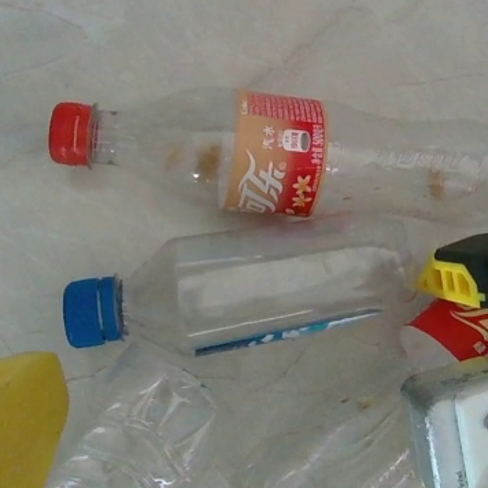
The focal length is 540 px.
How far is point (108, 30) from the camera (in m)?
0.306
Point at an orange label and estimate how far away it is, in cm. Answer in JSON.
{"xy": [280, 141], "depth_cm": 25.1}
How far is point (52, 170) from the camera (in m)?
0.281
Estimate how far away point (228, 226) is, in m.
0.299
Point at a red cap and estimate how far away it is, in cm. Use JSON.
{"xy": [70, 130], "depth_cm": 24.6}
